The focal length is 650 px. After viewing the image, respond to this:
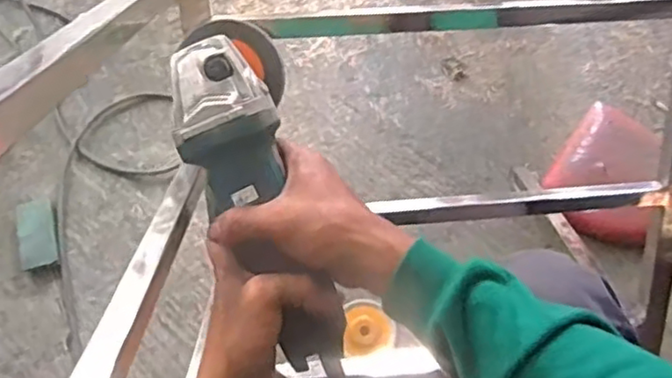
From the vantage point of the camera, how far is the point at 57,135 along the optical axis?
1.187 m

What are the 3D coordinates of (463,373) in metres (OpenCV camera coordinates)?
(0.080, 0.114, 0.418)

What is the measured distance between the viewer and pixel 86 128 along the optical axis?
47.87 inches

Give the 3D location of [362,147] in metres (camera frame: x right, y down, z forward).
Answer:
(0.050, -0.079, 1.208)

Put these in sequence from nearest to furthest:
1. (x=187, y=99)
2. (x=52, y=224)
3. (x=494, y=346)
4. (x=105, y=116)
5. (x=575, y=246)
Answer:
(x=494, y=346) < (x=187, y=99) < (x=575, y=246) < (x=52, y=224) < (x=105, y=116)

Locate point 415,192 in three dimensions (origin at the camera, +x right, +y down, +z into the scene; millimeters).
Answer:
(145, 5, 1171)

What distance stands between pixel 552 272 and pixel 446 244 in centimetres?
63.1

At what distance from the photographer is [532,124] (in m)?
1.233

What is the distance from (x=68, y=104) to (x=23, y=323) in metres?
0.407

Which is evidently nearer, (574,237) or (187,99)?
(187,99)

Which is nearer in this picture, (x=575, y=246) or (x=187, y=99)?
(x=187, y=99)

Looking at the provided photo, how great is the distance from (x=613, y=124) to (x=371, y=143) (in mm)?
456

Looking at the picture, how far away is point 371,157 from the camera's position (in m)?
1.200

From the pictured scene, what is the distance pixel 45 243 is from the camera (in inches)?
43.34

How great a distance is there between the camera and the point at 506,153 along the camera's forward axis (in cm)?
119.3

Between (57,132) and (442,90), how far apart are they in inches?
28.44

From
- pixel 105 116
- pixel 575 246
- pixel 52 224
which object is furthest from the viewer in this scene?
pixel 105 116

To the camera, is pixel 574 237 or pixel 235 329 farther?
pixel 574 237

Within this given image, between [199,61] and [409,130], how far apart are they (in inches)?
30.86

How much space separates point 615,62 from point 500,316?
105.0cm

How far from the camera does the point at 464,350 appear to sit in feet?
1.366

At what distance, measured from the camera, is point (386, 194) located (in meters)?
1.170

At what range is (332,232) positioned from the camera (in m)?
0.442
